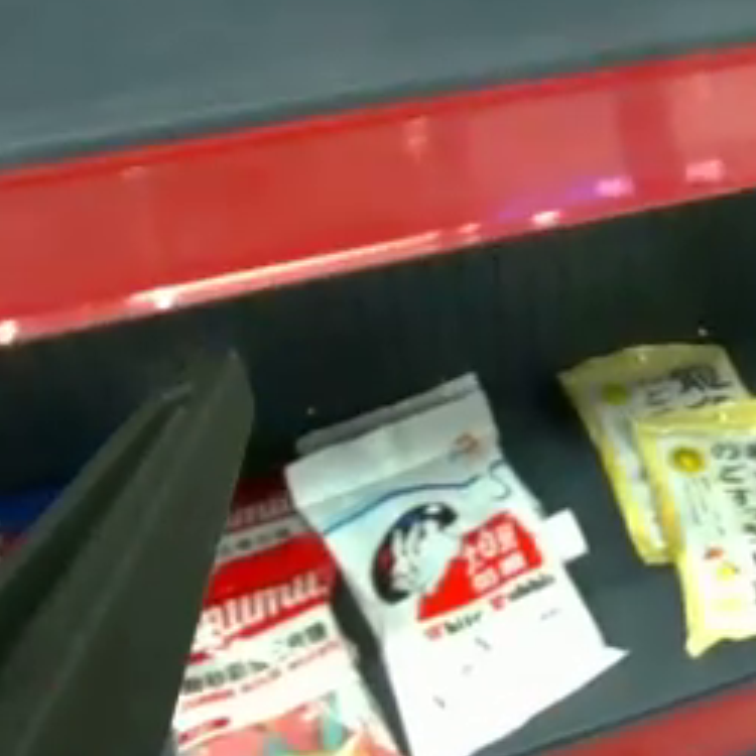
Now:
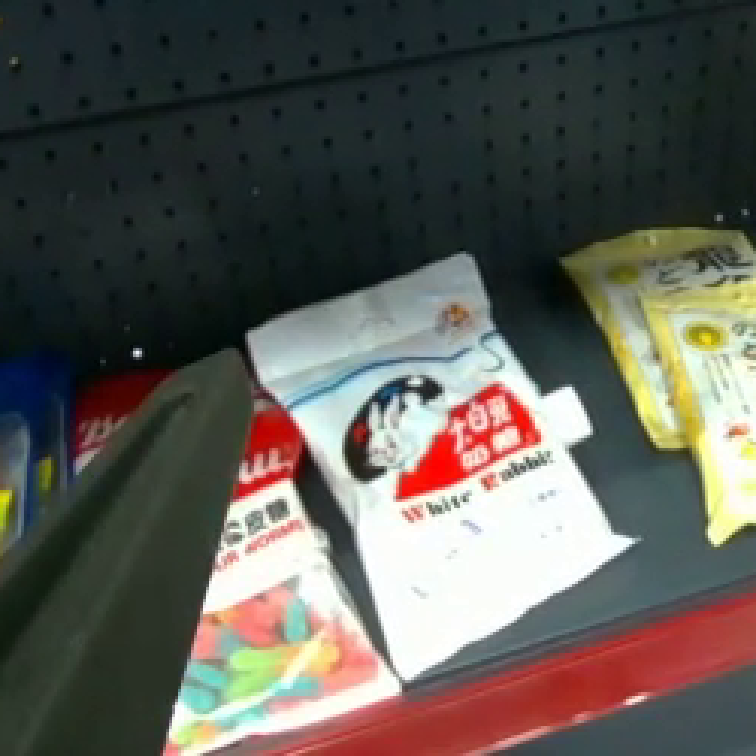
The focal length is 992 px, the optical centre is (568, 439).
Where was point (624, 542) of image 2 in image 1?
[615, 654]
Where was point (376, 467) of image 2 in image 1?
[400, 590]
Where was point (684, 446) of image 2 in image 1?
[669, 562]
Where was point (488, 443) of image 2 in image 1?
[497, 567]
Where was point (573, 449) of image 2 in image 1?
[570, 566]
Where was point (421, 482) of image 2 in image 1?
[439, 603]
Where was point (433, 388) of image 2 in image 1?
[449, 515]
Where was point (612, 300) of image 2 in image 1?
[605, 421]
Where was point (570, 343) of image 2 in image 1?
[567, 458]
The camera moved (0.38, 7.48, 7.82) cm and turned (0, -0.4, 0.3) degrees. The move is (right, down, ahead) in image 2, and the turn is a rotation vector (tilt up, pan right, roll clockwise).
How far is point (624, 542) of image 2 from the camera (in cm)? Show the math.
Match in image 1: (615, 654)
Lens distortion: small
Without the rotation = (615, 654) rotated by (0, 0.4, -0.3) degrees = (623, 654)
Shift in y = 654 - 542 = 112 px
Pixels from centre = 654 - 439 = 215 px
Depth = (focal length · move down - pixels from centre · move ahead) / shift = (992 · 7.48 - 215 · 7.82) / 112 = (7420.16 - 1681.3) / 112 = 5738.86 / 112 = 51.2 cm
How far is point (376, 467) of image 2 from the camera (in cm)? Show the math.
Match in image 1: (400, 590)
Lens distortion: small
Without the rotation = (400, 590) rotated by (0, 0.4, -0.3) degrees = (408, 591)
Shift in y = 591 - 467 = 124 px
Pixels from centre = 591 - 439 = 152 px
Depth = (focal length · move down - pixels from centre · move ahead) / shift = (992 · 7.48 - 152 · 7.82) / 124 = (7420.16 - 1188.64) / 124 = 6231.52 / 124 = 50.3 cm
